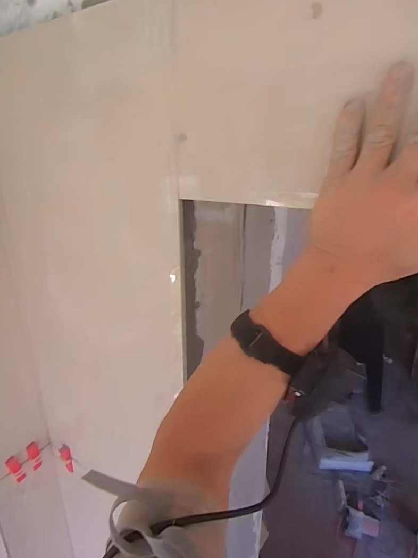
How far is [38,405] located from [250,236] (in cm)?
56.7

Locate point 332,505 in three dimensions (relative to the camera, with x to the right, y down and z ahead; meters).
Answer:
(0.767, 1.401, 2.103)

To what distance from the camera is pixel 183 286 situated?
43.6cm

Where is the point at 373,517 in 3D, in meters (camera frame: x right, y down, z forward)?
(0.926, 1.341, 1.906)

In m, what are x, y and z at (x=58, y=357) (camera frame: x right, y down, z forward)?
(-0.329, 0.171, 0.742)

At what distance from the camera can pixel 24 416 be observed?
0.697 metres

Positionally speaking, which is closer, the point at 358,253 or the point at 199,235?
the point at 358,253

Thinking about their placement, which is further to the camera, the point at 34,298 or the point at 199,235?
the point at 34,298

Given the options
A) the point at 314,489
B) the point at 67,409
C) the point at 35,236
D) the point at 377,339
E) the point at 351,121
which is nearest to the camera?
the point at 351,121

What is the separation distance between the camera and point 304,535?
2140 mm

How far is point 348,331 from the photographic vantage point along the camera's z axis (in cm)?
258.1

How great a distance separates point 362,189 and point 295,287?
0.097m

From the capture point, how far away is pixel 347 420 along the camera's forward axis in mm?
2520

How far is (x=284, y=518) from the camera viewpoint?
2241 mm

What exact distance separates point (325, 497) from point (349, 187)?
2.463 meters

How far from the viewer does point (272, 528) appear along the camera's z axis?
224.1cm

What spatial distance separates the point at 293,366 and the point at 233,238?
27.3 centimetres

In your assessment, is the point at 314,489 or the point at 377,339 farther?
the point at 377,339

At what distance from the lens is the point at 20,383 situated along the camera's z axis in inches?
27.10

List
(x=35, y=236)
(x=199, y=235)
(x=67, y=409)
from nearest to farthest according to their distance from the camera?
1. (x=199, y=235)
2. (x=35, y=236)
3. (x=67, y=409)

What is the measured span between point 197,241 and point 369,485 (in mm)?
2362

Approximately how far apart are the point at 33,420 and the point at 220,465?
0.576 metres

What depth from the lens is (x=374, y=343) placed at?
257.0cm
